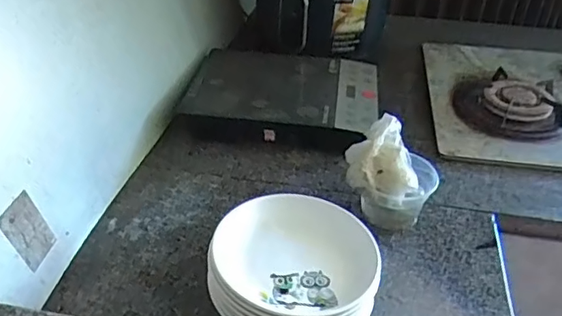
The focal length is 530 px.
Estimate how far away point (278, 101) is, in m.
1.03
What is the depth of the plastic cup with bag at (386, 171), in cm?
80.5
